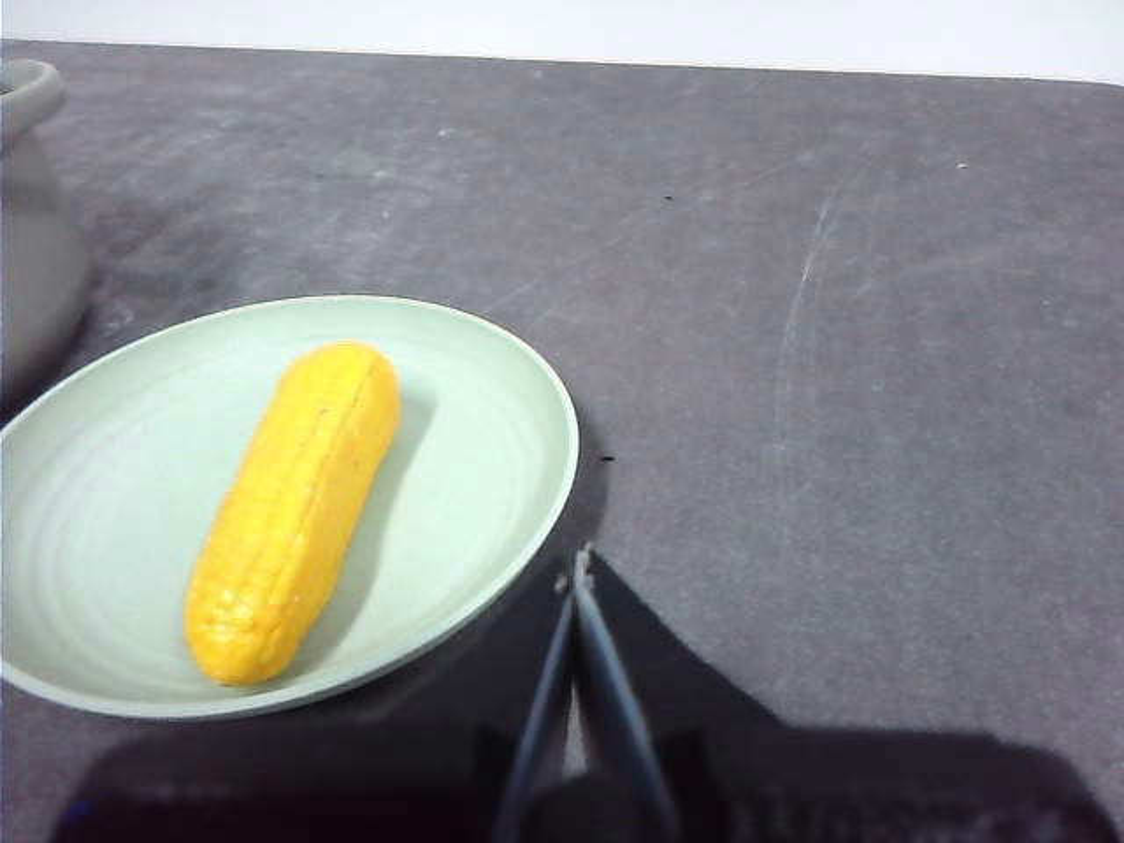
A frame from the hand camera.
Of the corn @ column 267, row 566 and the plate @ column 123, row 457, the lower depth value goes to the corn.
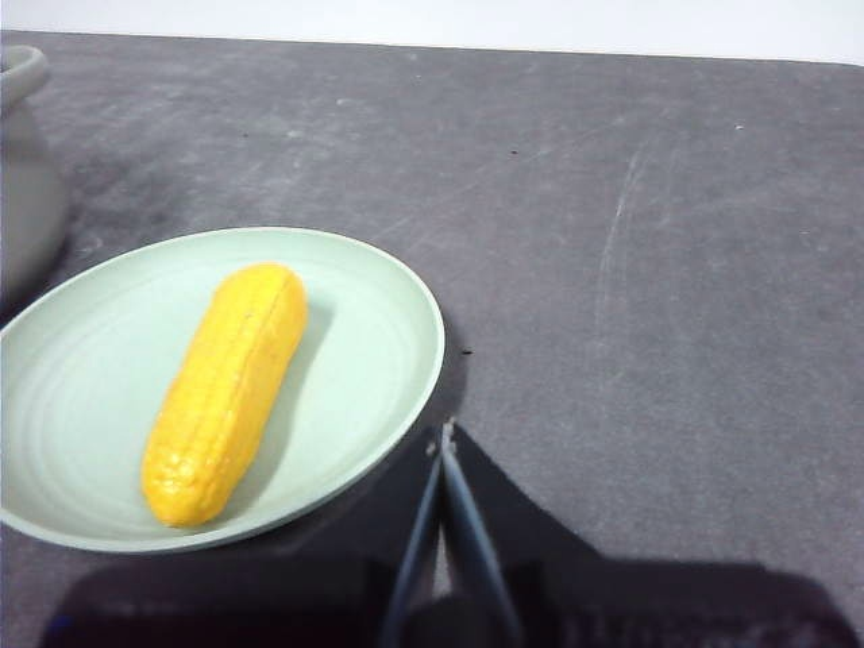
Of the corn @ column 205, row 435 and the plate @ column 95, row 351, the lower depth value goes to the corn.
